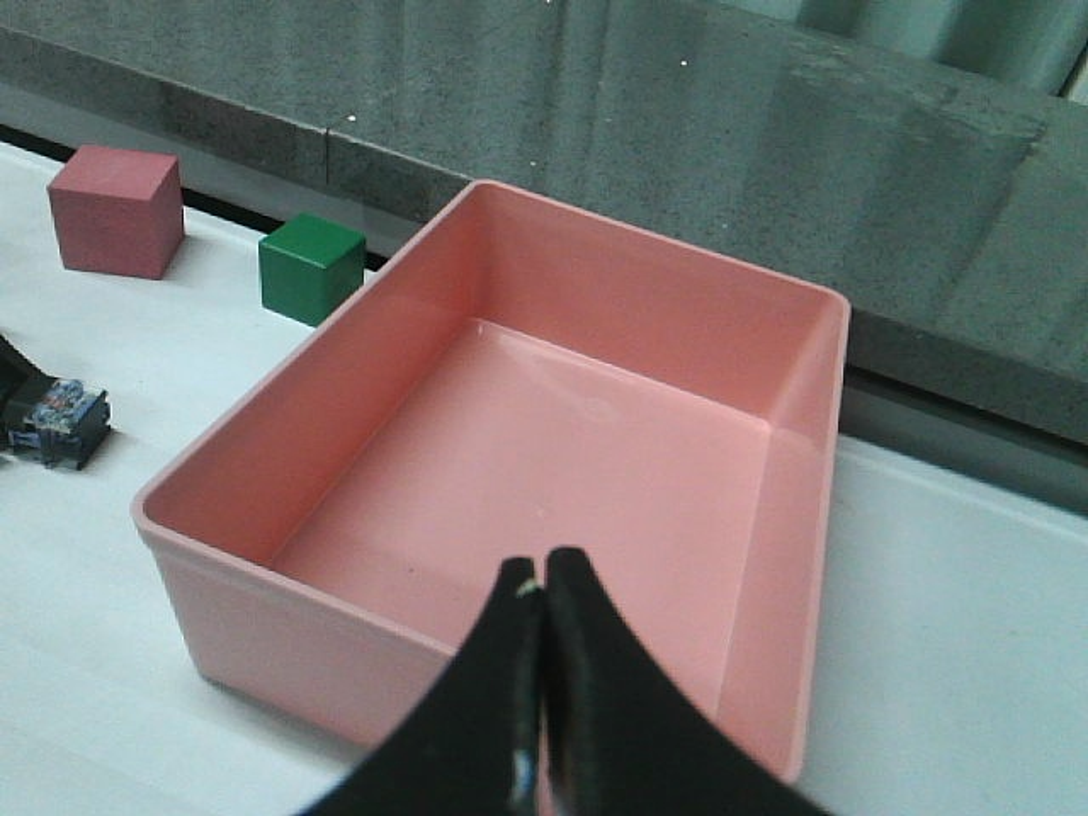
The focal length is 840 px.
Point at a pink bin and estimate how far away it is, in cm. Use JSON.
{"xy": [556, 374], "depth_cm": 54.7}
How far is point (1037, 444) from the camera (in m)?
0.529
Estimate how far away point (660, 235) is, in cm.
50.4
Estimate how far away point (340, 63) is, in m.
0.639
